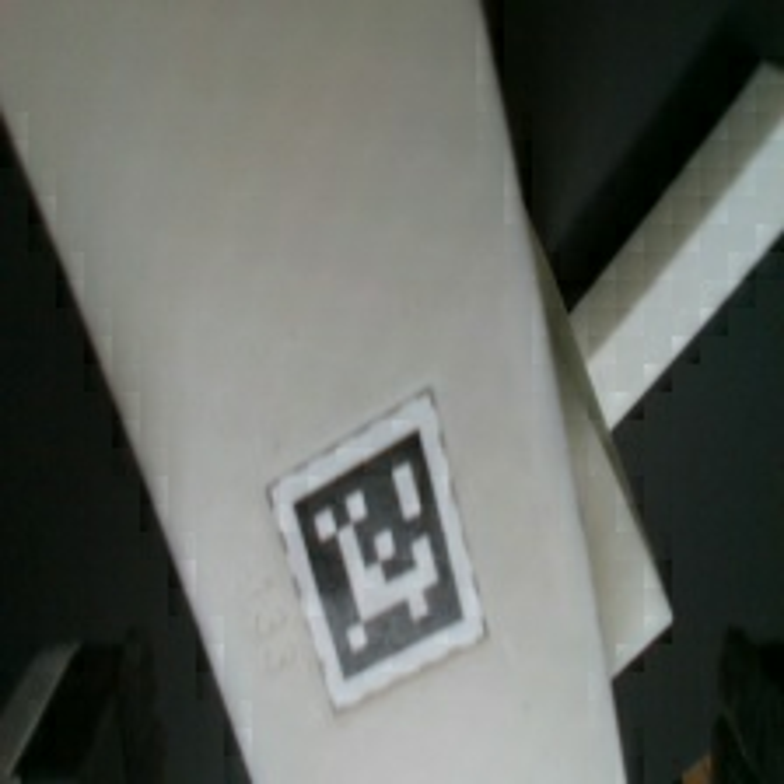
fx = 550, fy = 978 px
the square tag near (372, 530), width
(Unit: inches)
about 1.0 in
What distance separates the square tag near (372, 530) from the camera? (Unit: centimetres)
about 8.2 cm
